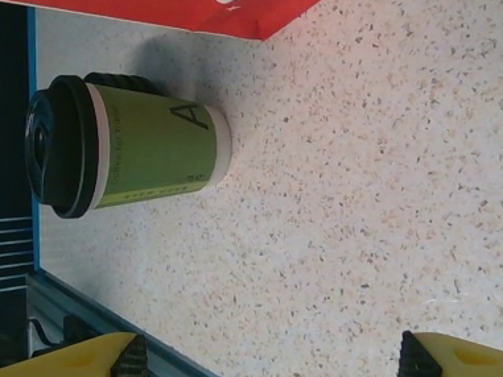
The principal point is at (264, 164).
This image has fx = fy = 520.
**Question:** Measured from the gripper fingertips, where does the black lid sit? Use centimetres and the camera axes x right, y down, z forward, and give x, y, z.
**Answer:** -11.6, -5.3, 19.8

**Question:** Estimate the dark green white-rimmed cup's position minus the fingertip point, component-wise along the camera axes x right, y down, z forward, in centimetres.
**Answer:** -9.2, -4.6, 20.4

